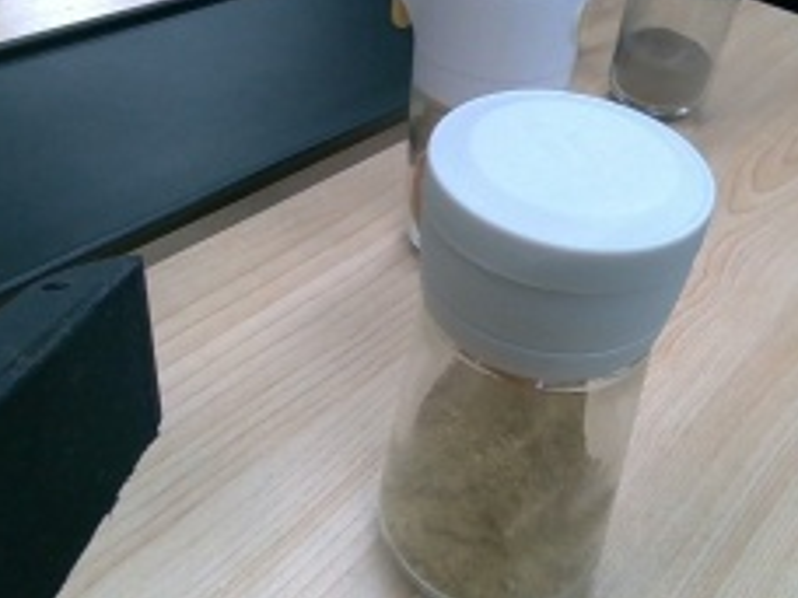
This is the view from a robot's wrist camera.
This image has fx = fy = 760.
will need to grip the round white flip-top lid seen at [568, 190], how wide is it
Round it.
6 centimetres, roughly.

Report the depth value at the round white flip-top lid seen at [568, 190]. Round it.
16 centimetres or so.

